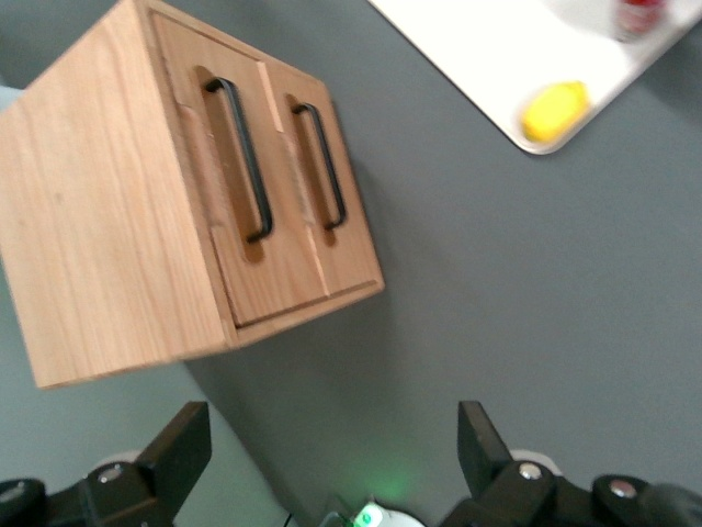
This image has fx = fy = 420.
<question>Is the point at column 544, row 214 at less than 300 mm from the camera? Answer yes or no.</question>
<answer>No.</answer>
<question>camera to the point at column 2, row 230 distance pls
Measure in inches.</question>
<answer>Around 20.9 in.</answer>
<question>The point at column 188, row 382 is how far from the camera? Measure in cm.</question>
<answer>Around 92.4 cm.</answer>
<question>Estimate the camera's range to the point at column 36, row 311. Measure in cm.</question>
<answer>Around 51.3 cm.</answer>
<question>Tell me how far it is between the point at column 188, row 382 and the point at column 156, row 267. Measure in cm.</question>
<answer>Around 61.3 cm.</answer>
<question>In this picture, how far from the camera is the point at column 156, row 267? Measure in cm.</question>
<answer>Around 39.7 cm.</answer>
